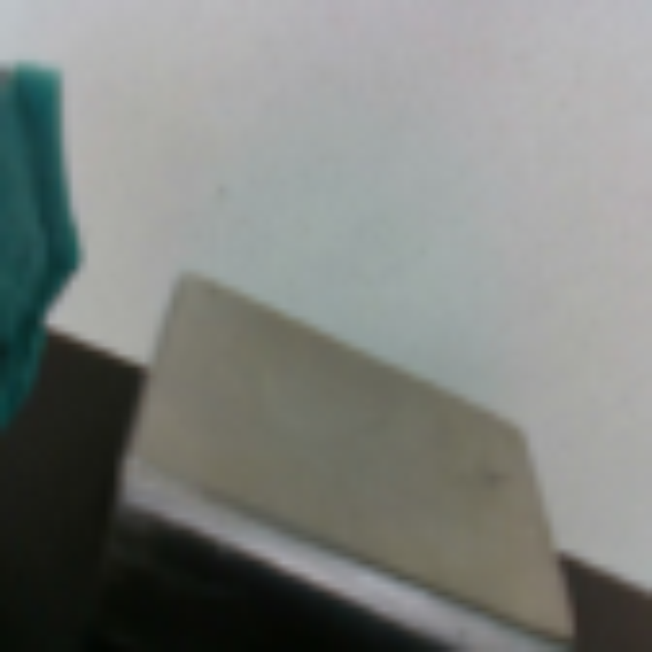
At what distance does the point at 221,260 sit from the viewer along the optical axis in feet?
1.30

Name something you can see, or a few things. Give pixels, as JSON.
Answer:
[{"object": "kcup holder", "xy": [329, 446]}]

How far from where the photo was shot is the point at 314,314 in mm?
403
